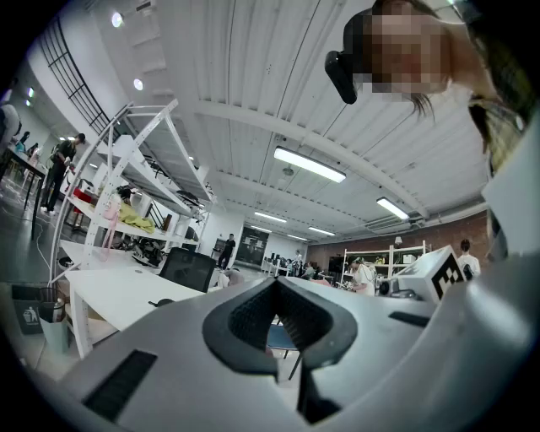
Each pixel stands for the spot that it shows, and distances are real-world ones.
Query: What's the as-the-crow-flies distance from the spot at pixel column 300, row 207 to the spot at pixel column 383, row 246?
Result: I get 3.100 m.
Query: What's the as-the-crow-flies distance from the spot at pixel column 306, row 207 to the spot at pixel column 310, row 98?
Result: I get 2.768 m.
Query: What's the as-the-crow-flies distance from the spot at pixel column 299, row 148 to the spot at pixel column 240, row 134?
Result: I get 1.053 m.
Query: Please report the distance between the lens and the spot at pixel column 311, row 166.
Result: 1.836 m.
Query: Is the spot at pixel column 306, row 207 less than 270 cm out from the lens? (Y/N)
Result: N.
